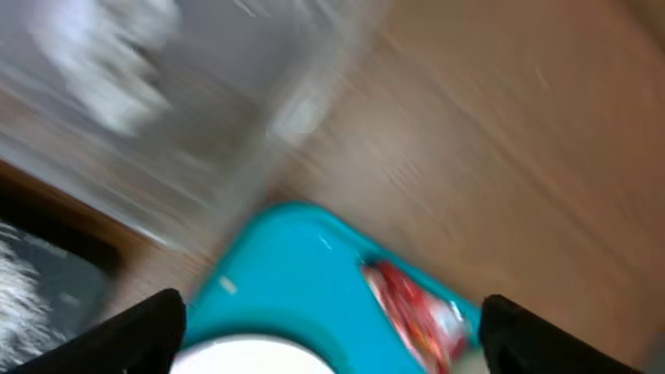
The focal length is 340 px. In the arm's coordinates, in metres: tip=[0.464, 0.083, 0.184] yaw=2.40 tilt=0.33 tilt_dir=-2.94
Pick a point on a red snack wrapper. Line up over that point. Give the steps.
Red snack wrapper: at (428, 322)
Spot straight below the gripper: (286, 185)
Error right in the image ≈ 0.131 m
Error up in the image ≈ -0.136 m
Image right, in the arm's axes = (cos(yaw), sin(yaw)) = (cos(2.40), sin(2.40)) = (-0.737, 0.675)
Image up, in the arm's axes = (-sin(yaw), cos(yaw)) = (-0.675, -0.737)
Move = error right * image right + error up * image up = 0.131 * (-0.737, 0.675) + (-0.136) * (-0.675, -0.737) = (-0.005, 0.189) m
Goal = tip + move = (0.464, 0.083) + (-0.005, 0.189) = (0.459, 0.272) m
Length of the move = sqrt((-0.005)^2 + 0.189^2) = 0.189 m
Already lined up (within 0.02 m)? 0.189 >= 0.02, so no
